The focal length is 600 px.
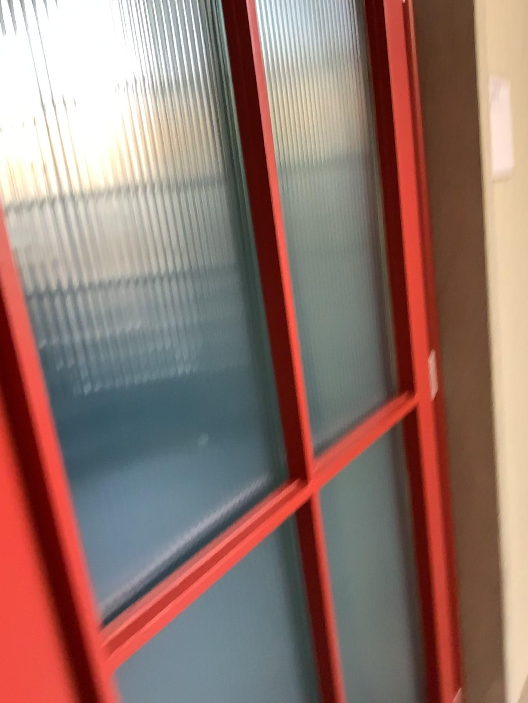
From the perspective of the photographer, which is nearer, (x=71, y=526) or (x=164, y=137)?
(x=71, y=526)

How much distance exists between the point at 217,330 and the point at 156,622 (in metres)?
0.35

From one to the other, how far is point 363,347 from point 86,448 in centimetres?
90

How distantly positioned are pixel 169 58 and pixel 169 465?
1.55 ft

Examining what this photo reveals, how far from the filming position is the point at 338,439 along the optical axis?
1007 mm

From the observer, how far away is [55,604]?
22.2 inches

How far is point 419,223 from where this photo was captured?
1.23m

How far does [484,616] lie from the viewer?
147cm

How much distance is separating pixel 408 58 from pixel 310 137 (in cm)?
26

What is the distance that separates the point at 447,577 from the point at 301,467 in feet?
2.58

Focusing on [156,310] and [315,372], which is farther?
[315,372]

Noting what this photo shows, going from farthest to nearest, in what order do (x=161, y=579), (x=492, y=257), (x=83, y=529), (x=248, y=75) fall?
(x=492, y=257) > (x=248, y=75) > (x=161, y=579) > (x=83, y=529)

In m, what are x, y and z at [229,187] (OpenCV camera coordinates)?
(-0.05, -0.22, 0.80)

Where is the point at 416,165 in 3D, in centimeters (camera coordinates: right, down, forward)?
(31, -38, 122)

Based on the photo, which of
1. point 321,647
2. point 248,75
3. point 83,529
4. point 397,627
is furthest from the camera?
point 397,627

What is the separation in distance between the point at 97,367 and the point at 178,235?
0.20 m

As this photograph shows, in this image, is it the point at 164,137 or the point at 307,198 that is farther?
the point at 307,198

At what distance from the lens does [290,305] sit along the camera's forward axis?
843 mm

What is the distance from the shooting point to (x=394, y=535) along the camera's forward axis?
51.6 inches

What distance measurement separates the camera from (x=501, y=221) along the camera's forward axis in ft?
4.97

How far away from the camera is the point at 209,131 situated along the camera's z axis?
2.48 feet

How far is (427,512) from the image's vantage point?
1.26 m

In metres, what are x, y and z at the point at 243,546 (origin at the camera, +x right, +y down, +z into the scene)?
(-0.03, 0.24, 0.74)
